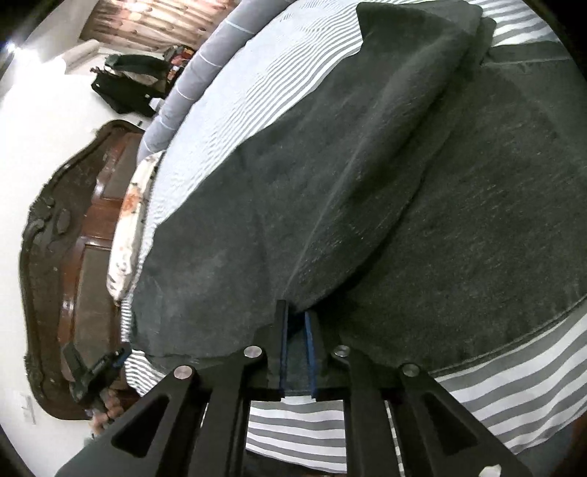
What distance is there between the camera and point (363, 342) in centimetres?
11.7

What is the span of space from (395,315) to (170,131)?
1.19 metres

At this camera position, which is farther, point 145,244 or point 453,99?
point 145,244

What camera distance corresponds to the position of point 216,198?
0.791 ft

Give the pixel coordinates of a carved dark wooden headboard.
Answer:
(55, 257)

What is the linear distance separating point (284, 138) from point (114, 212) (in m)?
1.39

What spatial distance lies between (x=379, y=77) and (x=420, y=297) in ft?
0.56

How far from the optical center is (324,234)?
134mm

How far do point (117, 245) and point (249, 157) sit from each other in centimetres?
73.0

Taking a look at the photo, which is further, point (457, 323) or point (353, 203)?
point (353, 203)

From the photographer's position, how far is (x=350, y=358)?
2.98 inches

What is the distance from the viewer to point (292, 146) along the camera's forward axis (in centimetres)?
18.5

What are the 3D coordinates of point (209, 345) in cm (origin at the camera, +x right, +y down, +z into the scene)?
(-8.6, 10.0, 21.1)

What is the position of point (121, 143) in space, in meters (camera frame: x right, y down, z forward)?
(-1.354, -0.841, 1.274)

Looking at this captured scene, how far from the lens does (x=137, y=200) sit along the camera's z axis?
752 mm

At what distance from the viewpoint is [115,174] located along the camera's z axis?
1151 mm

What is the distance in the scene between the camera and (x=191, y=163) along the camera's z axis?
41.5 cm

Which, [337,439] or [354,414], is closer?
[354,414]

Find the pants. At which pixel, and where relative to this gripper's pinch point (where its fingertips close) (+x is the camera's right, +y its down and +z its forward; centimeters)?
[366, 183], offset (4.3, -7.5, -0.5)
